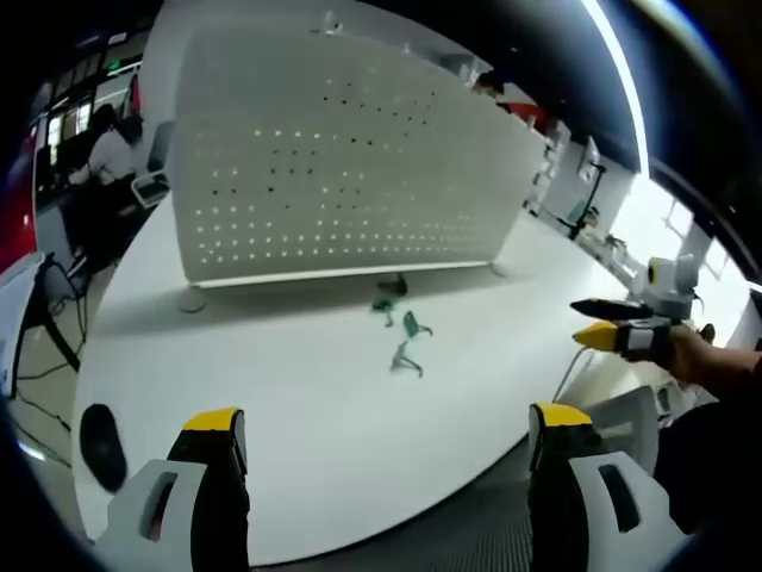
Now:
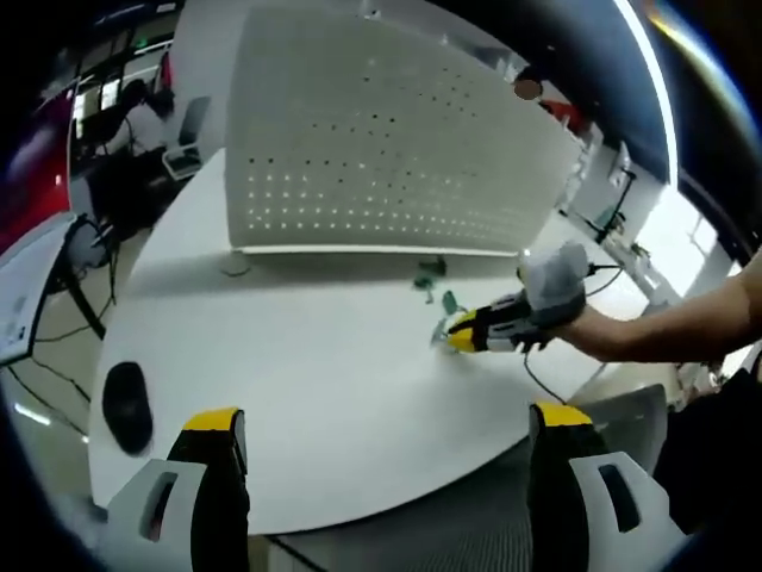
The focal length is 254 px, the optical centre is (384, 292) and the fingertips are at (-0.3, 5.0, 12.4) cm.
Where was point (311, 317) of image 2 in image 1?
[266, 351]
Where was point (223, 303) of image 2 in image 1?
[183, 340]
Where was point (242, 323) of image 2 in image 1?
[200, 361]
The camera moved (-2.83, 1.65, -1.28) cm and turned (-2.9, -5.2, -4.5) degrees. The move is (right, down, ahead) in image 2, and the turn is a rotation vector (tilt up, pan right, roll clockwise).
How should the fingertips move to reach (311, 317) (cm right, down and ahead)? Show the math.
In image 1: (266, 351)
Lens distortion: too large to triangulate
Estimated depth ≈ 31.1 cm
Right of the camera ≈ -9.3 cm
Down from the camera ≈ 3.2 cm
From the fingertips = (right, down, depth) - fingertips = (-9.3, 3.2, 31.1) - (-0.3, 5.0, 12.4) = (-9.0, -1.8, 18.7) cm
Between the fingers? no
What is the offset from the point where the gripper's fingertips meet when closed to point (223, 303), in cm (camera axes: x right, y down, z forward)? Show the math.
In image 1: (183, 340)
Lens distortion: too large to triangulate
Estimated depth ≈ 28.4 cm
Right of the camera ≈ -21.2 cm
Down from the camera ≈ 1.5 cm
From the fingertips = (right, down, depth) - fingertips = (-21.2, 1.5, 28.4) - (-0.3, 5.0, 12.4) = (-20.9, -3.5, 16.0) cm
Between the fingers? no
